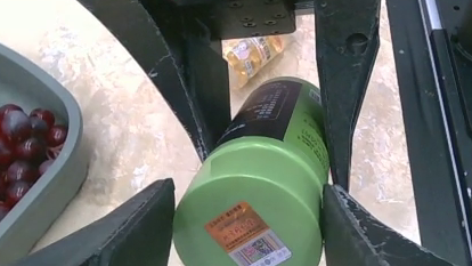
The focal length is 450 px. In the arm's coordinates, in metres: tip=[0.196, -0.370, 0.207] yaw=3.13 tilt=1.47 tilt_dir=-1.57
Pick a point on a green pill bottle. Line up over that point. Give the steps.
Green pill bottle: pixel (246, 217)
Where the gripper would land: (248, 196)
Error right in the picture ≈ 0.001 m
Error up in the picture ≈ -0.009 m
Picture right, in the arm's axes = (cos(yaw), sin(yaw)) = (cos(3.13), sin(3.13)) = (-1.000, 0.012)
Picture up, in the arm's axes = (-sin(yaw), cos(yaw)) = (-0.012, -1.000)
Move = error right × picture right + error up × picture up = 0.001 × (-1.000, 0.012) + (-0.009) × (-0.012, -1.000) = (-0.001, 0.009) m
Goal = tip + move = (0.196, -0.370) + (-0.001, 0.009) = (0.195, -0.361) m
Distance to move = √((-0.001)² + 0.009²) = 0.009 m
Already lined up (within 0.02 m)? 0.009 < 0.02, so yes
